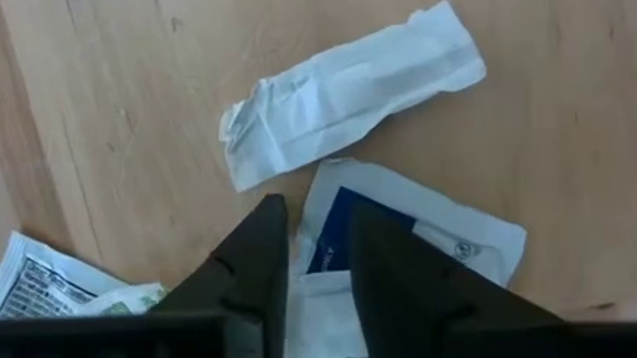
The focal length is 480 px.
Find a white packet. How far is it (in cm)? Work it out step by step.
Position in the image: (313, 109)
Edges: (224, 149), (470, 36)
Apparent size = √((470 - 224)² + (149 - 36)²) = 271 px
Real size ≈ 5.8 cm
Depth = focal length × real size / apparent size = 480 × 5.8 / 271 = 10.3 cm
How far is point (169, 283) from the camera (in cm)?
11.2
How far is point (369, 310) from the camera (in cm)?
8.8
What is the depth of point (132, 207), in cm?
11.0
